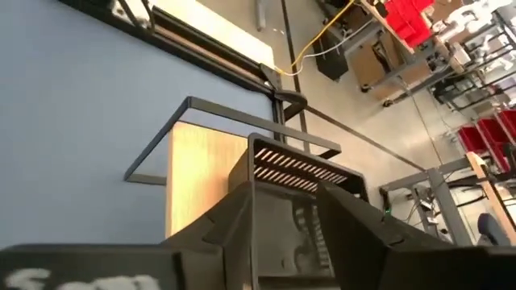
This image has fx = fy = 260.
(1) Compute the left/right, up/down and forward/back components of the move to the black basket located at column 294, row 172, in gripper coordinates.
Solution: Right: 2.3 centimeters, down: 5.7 centimeters, forward: 13.2 centimeters
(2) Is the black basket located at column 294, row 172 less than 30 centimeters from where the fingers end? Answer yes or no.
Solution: Yes
